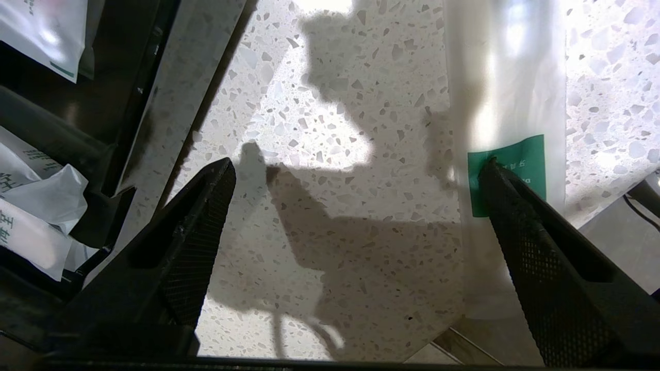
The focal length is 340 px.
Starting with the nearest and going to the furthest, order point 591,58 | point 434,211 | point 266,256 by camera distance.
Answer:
point 591,58, point 434,211, point 266,256

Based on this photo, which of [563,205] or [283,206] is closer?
[563,205]

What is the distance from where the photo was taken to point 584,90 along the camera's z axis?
0.116m

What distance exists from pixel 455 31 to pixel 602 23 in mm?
46

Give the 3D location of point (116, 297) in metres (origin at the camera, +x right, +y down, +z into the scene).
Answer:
(-0.042, 0.021, 0.064)

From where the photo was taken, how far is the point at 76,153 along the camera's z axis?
167 millimetres

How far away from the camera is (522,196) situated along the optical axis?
9.8 centimetres

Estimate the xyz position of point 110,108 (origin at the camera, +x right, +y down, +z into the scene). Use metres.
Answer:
(-0.102, -0.038, 0.153)

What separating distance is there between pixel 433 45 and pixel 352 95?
0.034 meters

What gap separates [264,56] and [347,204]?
0.235 feet

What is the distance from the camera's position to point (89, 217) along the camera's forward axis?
0.164 m

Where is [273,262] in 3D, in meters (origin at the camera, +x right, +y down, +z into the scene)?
(-0.031, 0.037, 0.176)

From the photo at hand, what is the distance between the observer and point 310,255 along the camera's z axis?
0.554ft

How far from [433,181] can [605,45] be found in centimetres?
7.2

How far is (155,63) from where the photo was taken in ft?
0.300

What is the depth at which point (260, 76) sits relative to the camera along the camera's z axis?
13.7 centimetres

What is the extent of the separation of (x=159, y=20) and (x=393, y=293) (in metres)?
0.147

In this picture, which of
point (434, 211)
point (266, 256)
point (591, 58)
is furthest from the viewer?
point (266, 256)

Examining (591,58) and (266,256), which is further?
(266,256)

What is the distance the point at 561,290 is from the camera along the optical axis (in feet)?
0.245

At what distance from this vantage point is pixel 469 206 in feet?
0.439

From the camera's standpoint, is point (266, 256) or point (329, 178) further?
point (266, 256)

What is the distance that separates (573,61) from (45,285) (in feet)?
0.947
